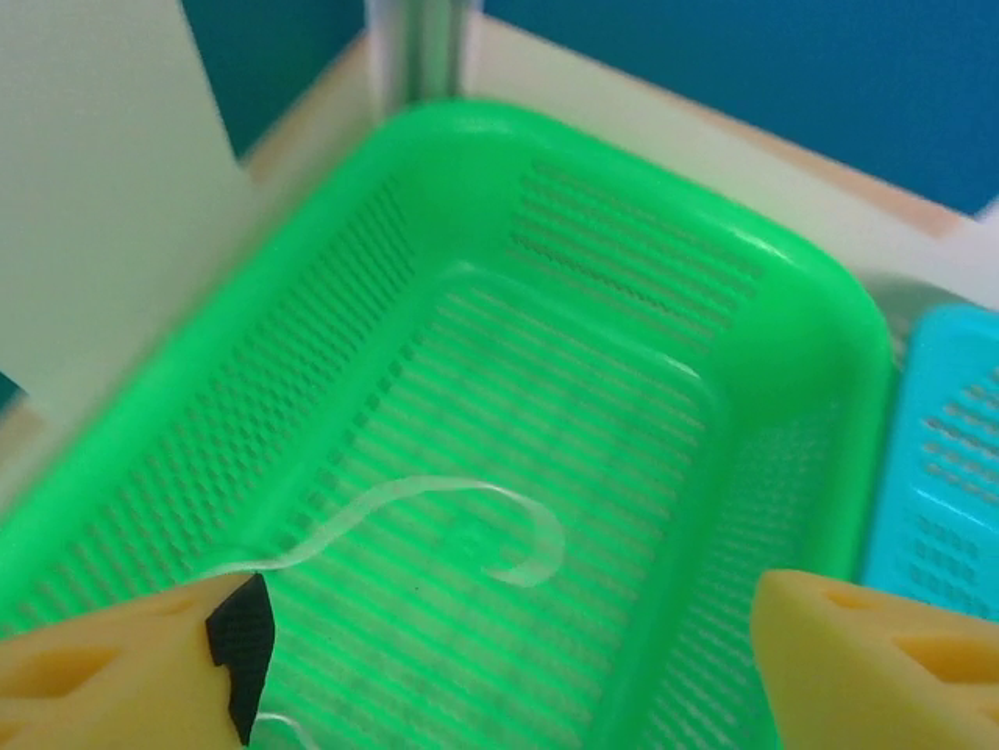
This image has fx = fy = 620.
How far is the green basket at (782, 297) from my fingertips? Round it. About 10 inches straight-line.
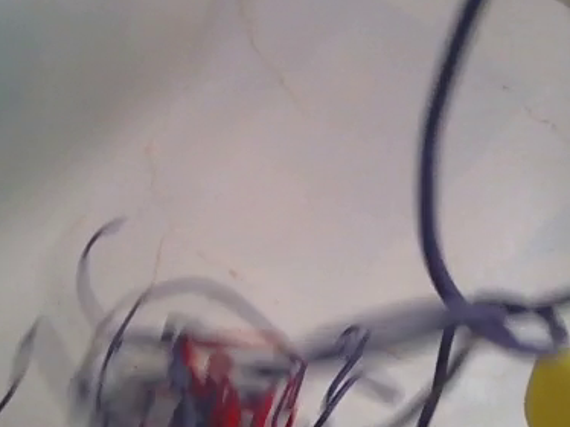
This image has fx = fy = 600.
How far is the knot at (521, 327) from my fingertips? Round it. About 10 inches straight-line.
